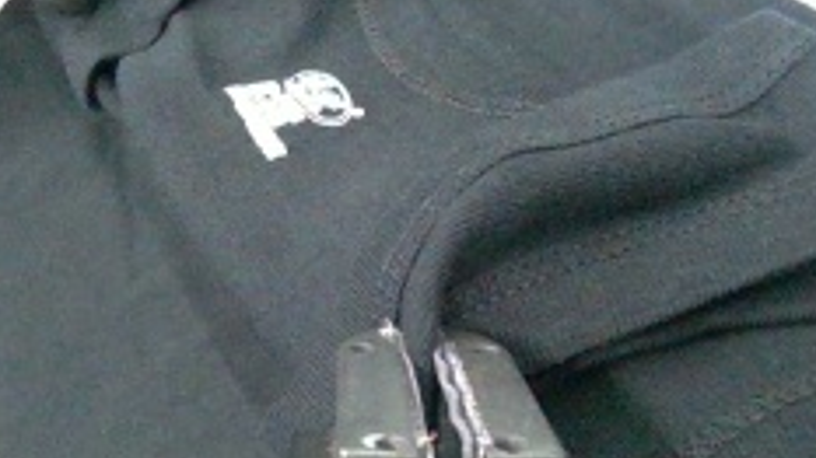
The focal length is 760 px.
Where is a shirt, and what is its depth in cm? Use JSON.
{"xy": [649, 124], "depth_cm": 10.9}
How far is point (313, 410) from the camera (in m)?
0.14
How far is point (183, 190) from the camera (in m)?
0.18
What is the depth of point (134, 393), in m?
0.18
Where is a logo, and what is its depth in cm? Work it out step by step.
Position in the image: (288, 106)
Edge pixels: (246, 126), (337, 81)
Apparent span = √((337 − 246)² + (126 − 81)²) = 102 px
Actual span ≈ 2.3 cm
Depth = focal length × actual span ÷ apparent span = 760 × 2.3 ÷ 102 = 17.1 cm
